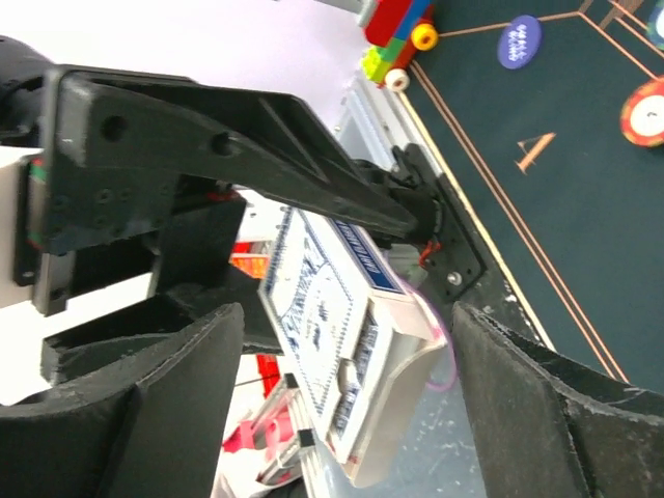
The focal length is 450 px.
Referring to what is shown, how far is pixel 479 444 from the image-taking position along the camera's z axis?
0.116m

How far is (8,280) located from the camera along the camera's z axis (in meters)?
0.156

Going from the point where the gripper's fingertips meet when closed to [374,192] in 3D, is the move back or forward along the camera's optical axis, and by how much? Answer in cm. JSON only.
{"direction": "forward", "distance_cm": 3.5}

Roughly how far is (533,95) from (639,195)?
0.139m

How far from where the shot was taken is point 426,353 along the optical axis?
4.65 inches

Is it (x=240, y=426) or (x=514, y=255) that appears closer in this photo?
(x=514, y=255)

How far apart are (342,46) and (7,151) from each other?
1.918 feet

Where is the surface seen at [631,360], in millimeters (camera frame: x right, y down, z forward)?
(222, 83, 322)

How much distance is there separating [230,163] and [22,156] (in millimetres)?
62

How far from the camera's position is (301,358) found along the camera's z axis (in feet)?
0.576

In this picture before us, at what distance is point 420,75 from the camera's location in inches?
21.96

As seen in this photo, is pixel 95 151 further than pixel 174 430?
Yes

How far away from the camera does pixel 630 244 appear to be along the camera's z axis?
32.6 centimetres

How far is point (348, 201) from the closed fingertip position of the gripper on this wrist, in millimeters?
49

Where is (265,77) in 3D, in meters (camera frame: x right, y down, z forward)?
(-0.097, -0.250, 0.662)

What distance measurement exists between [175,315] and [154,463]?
11.2cm

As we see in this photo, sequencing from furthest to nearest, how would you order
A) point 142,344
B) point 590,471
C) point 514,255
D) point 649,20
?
point 514,255
point 649,20
point 142,344
point 590,471

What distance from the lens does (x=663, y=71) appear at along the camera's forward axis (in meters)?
0.309

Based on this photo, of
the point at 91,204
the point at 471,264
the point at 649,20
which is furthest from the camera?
the point at 471,264

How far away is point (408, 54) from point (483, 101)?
145mm

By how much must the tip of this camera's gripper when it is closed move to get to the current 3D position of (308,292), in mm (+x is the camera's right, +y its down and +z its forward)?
(-12, -12, 21)

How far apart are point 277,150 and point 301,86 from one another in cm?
55.3

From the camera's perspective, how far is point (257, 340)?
0.195 meters

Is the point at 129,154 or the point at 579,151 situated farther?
the point at 579,151

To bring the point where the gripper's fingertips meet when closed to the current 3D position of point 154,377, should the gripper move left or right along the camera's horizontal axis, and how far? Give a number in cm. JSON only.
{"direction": "left", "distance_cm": 3.7}

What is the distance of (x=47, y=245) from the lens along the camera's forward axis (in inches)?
5.69

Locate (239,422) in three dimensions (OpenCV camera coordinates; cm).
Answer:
(-21.2, 39.7, 102.9)
